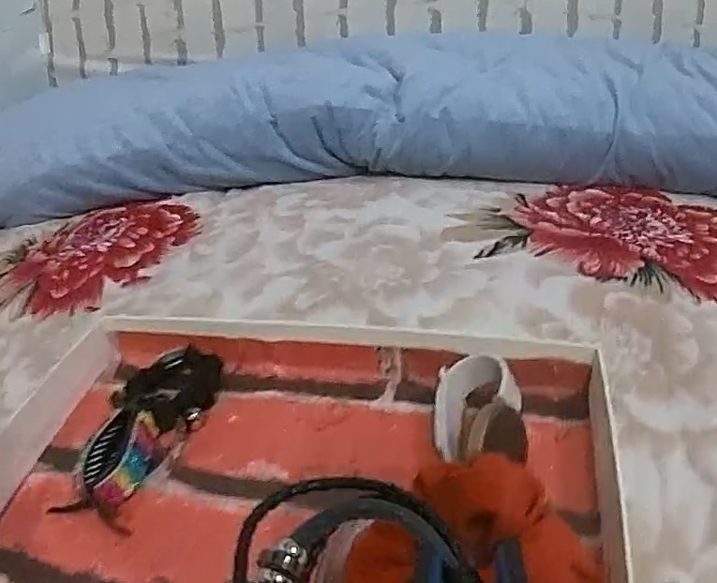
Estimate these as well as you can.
From the lens, the spot at (101, 384) is about 0.369 meters away.
From the lens, the spot at (52, 557) is about 0.245 meters away.
From the lens, the spot at (629, 271) is about 0.428 meters away.
From the lens, the spot at (474, 88) is about 0.638 meters away.
From the lens, the spot at (604, 54) is about 0.670 meters away.
From the lens, the spot at (501, 489) is about 0.203 meters away.
In camera coordinates, the spot at (273, 72) has a depth of 0.699 meters.
